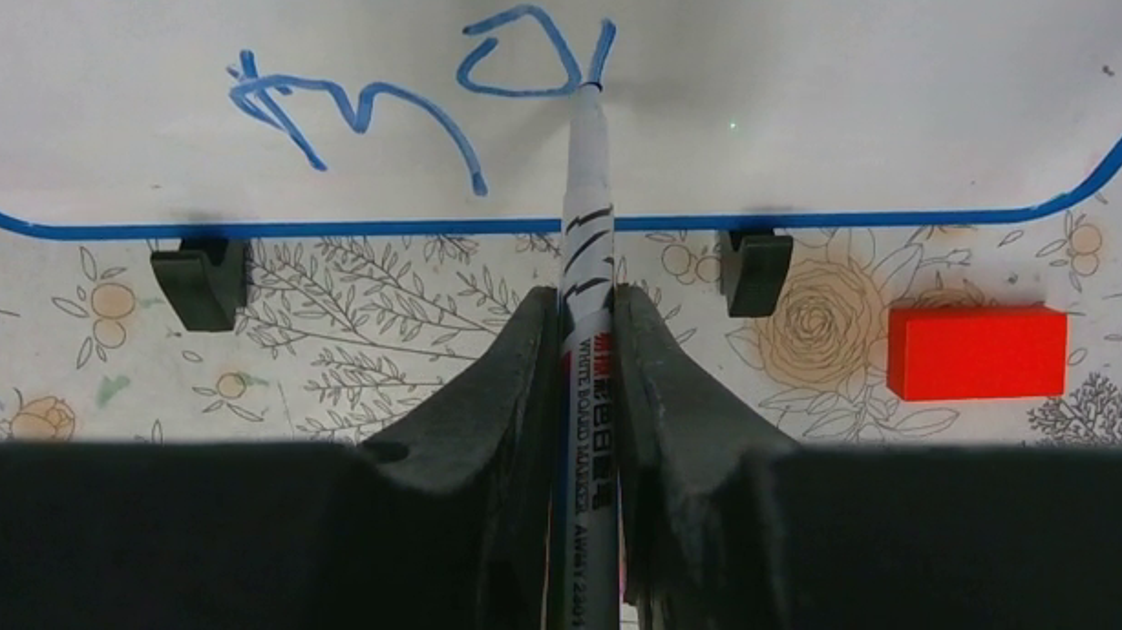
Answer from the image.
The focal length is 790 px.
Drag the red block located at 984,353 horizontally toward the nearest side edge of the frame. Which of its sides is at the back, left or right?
left
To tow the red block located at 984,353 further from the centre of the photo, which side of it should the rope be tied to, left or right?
right
